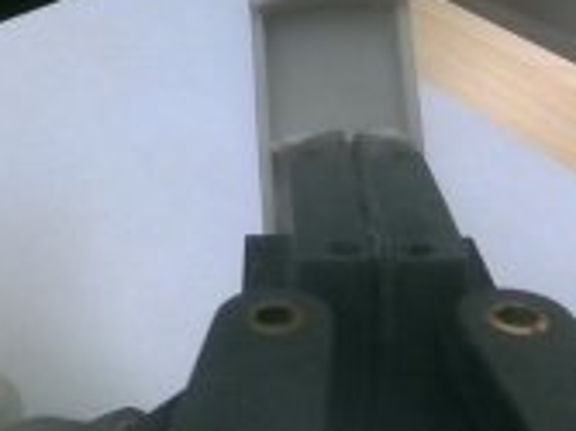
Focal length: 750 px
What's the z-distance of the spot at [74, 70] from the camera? 38.1 centimeters
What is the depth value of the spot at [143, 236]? 29.8 centimeters
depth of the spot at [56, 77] 37.6 centimeters
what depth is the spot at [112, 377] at 25.3 centimeters
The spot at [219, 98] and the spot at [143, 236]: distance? 9.4 centimeters
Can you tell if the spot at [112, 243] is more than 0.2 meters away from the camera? Yep
